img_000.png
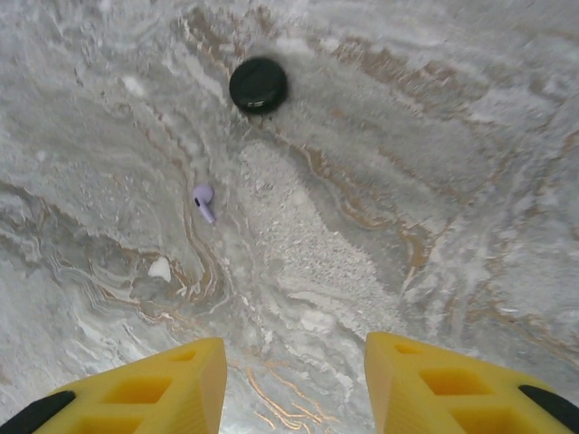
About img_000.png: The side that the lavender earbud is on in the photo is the left.
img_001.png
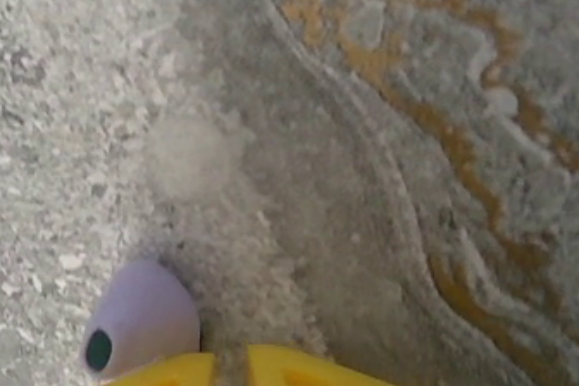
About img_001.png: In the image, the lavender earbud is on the left.
